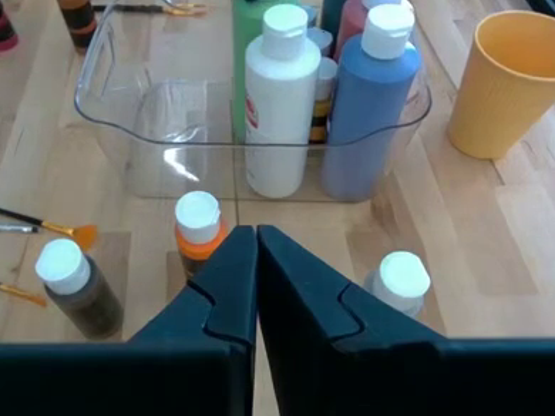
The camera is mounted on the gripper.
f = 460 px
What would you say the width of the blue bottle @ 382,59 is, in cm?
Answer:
4.3
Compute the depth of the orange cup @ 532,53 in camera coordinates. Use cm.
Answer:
37.4
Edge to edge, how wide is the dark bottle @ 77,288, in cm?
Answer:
3.1
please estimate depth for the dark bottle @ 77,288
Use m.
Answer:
0.267
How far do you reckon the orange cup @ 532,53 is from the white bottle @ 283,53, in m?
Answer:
0.239
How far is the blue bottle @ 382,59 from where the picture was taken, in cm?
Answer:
28.0
